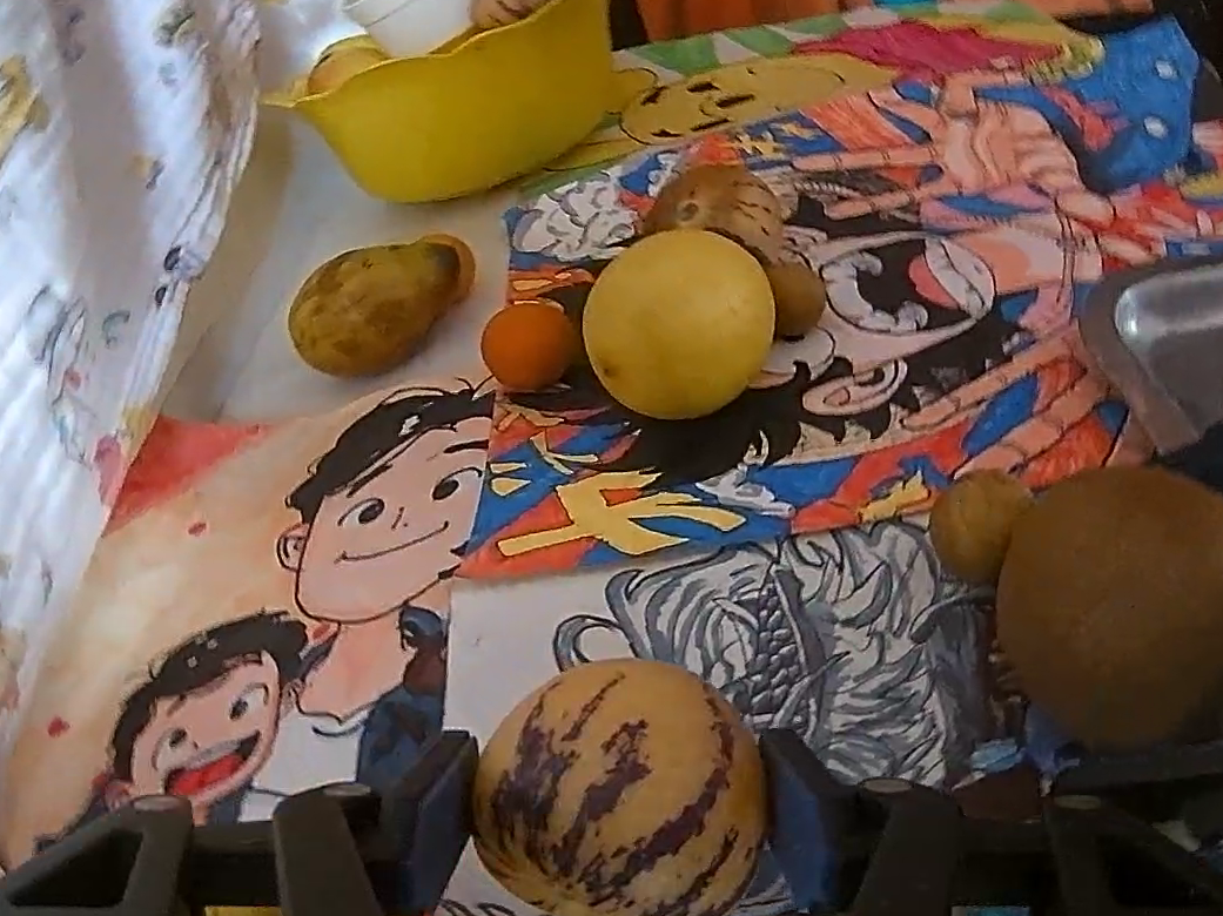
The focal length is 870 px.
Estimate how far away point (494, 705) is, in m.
0.203
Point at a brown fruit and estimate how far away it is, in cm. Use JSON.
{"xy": [1140, 612], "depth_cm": 13.3}
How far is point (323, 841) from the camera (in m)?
0.090
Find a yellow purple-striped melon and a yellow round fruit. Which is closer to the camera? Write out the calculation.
Yellow purple-striped melon: pixel (618, 797), depth ≈ 12.2 cm
Yellow round fruit: pixel (677, 320), depth ≈ 24.0 cm
Depths: 12.2 < 24.0
Closer to the camera: yellow purple-striped melon
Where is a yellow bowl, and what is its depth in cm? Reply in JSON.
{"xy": [448, 123], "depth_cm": 40.7}
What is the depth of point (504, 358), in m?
0.294
